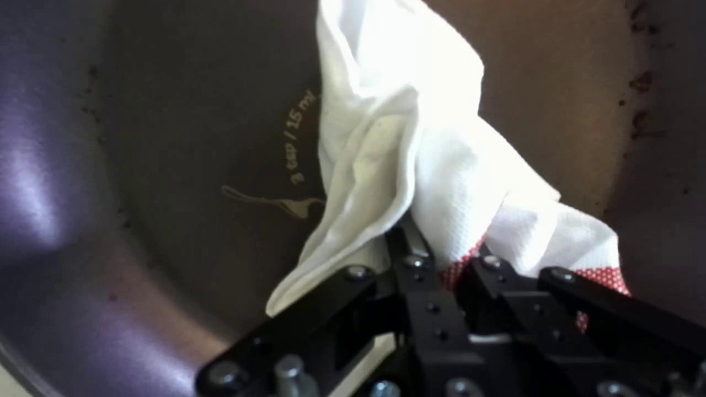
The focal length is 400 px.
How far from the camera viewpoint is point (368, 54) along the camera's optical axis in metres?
0.149

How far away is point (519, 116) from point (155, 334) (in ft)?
0.616

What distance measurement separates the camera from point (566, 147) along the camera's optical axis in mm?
166

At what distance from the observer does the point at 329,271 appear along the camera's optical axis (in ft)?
0.510

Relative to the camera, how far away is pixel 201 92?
0.570 ft

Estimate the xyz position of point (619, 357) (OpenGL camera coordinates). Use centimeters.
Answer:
(7.0, -4.2, -10.7)

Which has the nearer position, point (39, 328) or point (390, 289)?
point (390, 289)

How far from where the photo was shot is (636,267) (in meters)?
0.176

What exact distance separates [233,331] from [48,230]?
0.093 meters

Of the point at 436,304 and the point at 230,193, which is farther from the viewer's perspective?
the point at 230,193

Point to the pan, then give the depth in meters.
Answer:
(193,110), 0.177 meters

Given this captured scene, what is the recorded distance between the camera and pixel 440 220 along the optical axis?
5.40 inches

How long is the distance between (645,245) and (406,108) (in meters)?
0.122

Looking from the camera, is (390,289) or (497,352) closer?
(497,352)

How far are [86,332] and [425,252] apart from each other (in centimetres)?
15.0

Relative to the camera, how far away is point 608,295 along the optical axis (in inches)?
4.49

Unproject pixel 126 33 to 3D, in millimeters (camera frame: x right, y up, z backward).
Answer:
(-96, 70, -170)

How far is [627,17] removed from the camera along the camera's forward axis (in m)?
0.151
